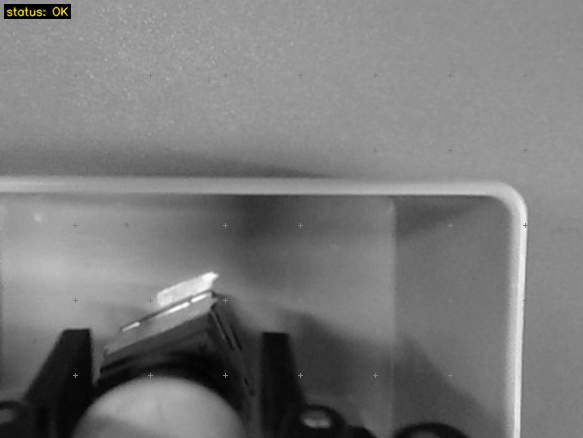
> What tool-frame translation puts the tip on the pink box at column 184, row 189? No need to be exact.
0cm right, 5cm up, 2cm back.
